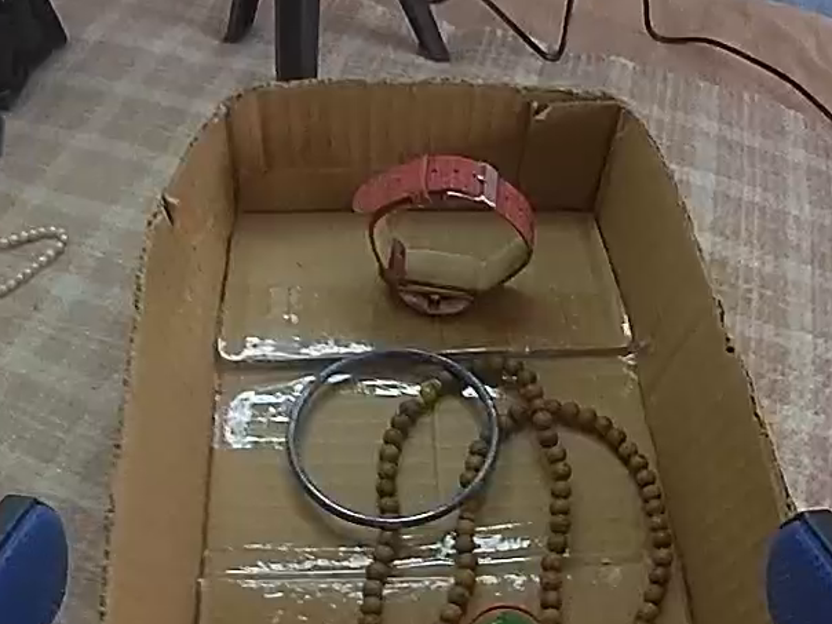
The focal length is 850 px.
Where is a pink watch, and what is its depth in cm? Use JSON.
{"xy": [429, 278], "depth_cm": 31.8}
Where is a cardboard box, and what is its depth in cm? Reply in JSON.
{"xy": [230, 584], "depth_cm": 25.1}
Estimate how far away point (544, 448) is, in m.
0.281
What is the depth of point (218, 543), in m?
0.261
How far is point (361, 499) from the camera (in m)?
0.275
